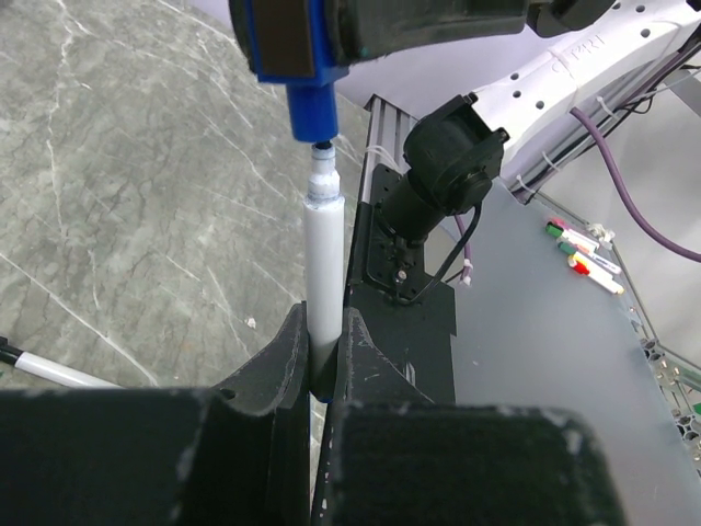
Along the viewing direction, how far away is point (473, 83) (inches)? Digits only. 25.8
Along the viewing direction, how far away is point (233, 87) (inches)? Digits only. 19.5
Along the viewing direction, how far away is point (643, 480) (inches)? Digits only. 18.0
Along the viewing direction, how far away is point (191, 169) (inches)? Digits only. 15.1
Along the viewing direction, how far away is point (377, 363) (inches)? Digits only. 3.7
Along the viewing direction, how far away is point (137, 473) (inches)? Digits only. 1.2
